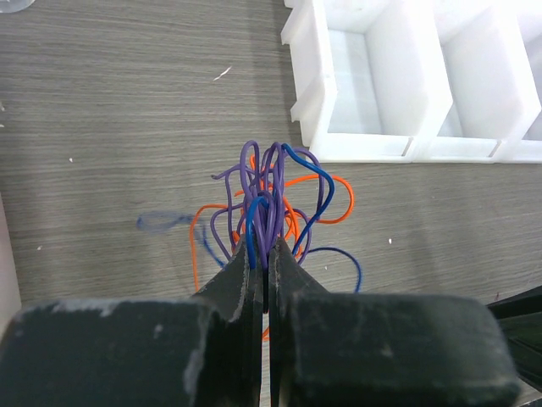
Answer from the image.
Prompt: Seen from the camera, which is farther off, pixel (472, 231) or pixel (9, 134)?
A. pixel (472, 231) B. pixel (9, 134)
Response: A.

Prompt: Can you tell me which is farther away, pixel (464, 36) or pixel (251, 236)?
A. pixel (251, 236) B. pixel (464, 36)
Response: B.

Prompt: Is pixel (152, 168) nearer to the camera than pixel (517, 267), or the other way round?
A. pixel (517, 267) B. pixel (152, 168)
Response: B.

